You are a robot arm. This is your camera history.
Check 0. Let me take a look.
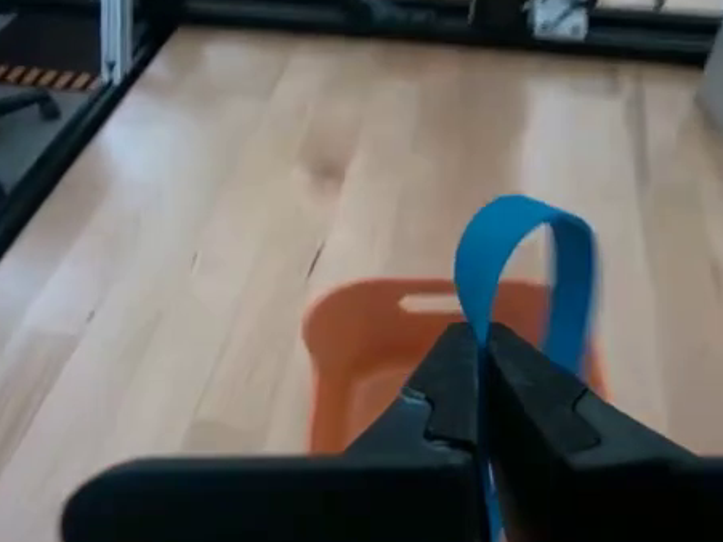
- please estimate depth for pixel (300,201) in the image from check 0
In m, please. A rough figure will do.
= 0.42
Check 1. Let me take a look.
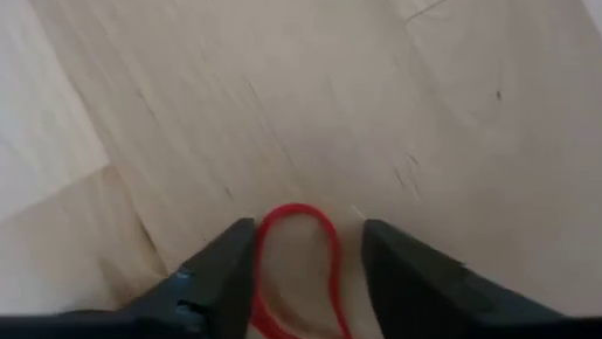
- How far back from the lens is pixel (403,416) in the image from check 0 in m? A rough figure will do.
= 0.07
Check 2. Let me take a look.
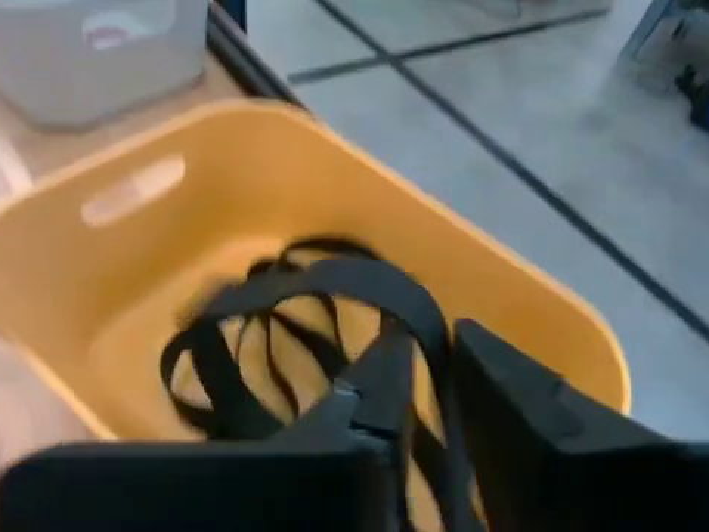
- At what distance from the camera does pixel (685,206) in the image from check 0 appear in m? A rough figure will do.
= 0.38
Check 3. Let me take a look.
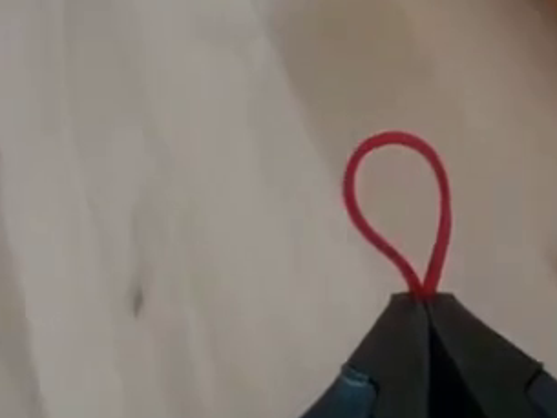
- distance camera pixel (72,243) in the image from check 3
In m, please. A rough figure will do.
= 0.19
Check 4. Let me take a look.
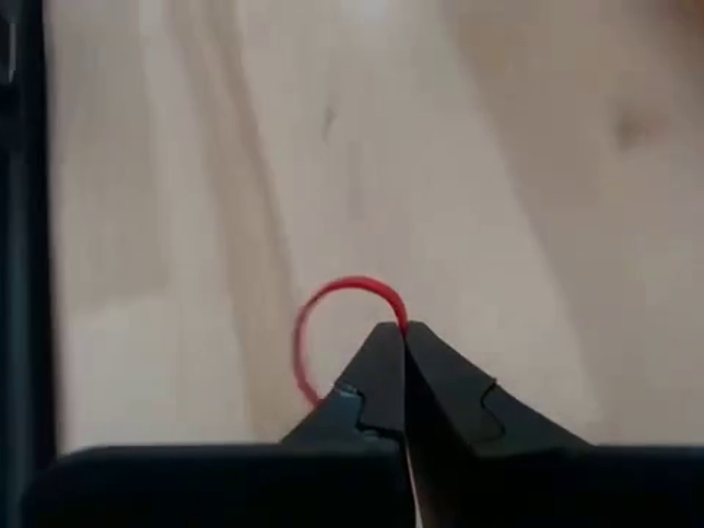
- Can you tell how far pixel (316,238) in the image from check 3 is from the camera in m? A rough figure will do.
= 0.18
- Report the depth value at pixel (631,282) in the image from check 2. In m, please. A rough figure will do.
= 1.44
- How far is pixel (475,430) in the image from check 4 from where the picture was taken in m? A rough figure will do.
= 0.06
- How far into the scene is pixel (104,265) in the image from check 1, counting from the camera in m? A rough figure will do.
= 0.11
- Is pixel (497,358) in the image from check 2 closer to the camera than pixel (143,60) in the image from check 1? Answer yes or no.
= Yes.
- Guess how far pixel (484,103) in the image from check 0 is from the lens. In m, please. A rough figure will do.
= 0.47
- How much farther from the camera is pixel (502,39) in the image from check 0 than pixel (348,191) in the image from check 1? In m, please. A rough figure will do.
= 0.40
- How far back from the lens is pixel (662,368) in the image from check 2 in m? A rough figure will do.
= 1.26
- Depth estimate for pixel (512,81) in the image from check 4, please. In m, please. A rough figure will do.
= 0.20
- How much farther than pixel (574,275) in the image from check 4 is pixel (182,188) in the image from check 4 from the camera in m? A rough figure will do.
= 0.03
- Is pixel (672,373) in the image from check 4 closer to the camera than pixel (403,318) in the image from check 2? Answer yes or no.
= No.
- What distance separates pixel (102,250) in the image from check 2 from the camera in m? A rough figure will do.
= 0.20
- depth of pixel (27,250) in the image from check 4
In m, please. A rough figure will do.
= 0.20
